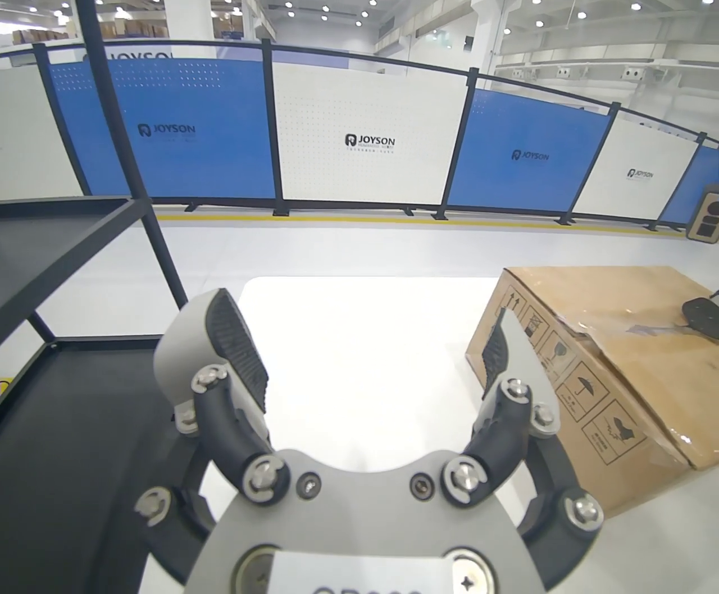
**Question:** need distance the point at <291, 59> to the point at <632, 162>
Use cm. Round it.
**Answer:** 326

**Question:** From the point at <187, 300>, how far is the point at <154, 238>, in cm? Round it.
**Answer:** 15

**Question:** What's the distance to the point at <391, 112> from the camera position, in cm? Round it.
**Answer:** 198

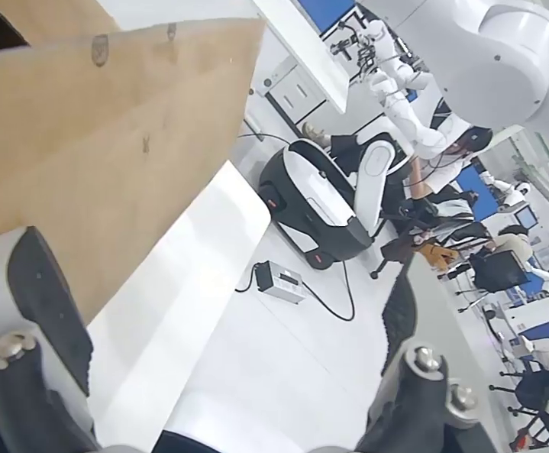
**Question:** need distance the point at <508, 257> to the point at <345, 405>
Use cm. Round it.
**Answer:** 365

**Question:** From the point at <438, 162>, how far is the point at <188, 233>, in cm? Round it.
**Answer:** 195

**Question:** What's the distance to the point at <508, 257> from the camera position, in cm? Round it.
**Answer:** 447

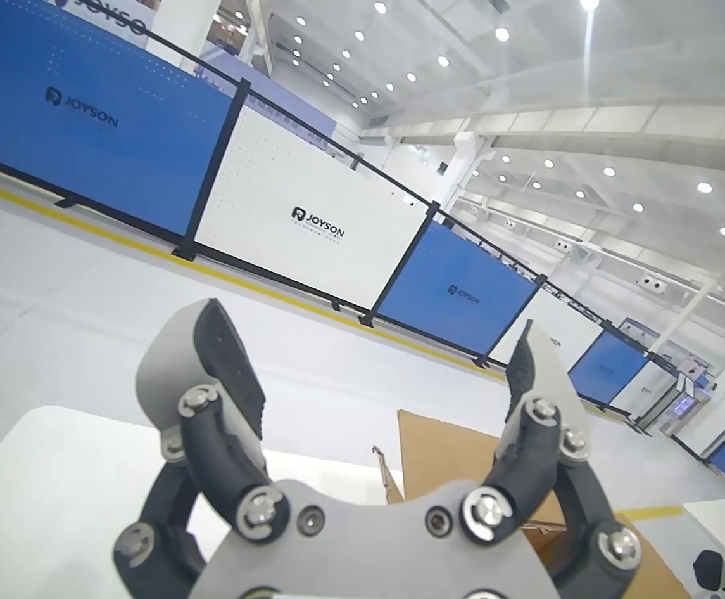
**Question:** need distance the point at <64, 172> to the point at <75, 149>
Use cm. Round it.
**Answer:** 16

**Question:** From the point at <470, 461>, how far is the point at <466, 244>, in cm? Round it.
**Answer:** 235

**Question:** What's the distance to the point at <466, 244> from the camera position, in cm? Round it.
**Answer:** 254

